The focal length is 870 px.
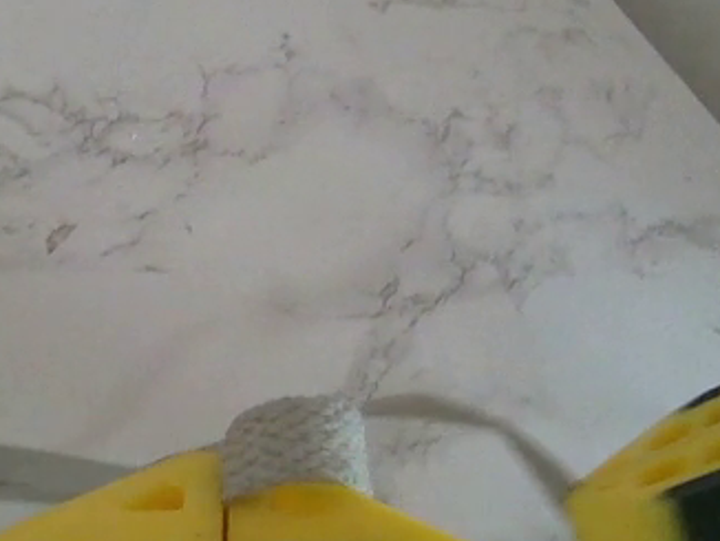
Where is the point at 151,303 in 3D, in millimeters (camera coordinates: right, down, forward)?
(-70, 11, 284)

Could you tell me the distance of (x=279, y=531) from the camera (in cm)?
7.5

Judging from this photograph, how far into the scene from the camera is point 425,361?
0.34 m

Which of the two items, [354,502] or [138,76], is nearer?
[354,502]

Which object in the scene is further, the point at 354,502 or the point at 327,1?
the point at 327,1

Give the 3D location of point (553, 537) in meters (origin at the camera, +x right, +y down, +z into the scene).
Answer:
(0.068, 0.096, 0.332)

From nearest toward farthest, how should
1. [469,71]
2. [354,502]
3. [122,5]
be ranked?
[354,502] < [122,5] < [469,71]

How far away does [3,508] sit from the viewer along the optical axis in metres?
0.23

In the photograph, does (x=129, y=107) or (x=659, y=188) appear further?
(x=659, y=188)

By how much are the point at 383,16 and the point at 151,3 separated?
12.7 centimetres

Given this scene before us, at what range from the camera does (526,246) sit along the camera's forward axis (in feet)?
1.32

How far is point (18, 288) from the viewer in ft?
0.85

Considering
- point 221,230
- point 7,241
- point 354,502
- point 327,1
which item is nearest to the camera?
point 354,502

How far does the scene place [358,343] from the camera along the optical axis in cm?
32.4

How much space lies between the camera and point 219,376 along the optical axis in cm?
28.5

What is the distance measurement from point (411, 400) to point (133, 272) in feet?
0.37

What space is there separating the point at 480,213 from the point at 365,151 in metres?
0.06

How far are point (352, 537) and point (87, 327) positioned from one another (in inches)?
8.26

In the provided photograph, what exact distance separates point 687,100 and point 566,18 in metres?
0.09

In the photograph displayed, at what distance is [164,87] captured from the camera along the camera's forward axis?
0.33 meters

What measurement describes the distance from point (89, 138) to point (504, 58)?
249mm

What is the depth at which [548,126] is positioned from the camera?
0.46 m

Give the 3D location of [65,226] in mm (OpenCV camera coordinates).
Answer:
(-99, -15, 279)
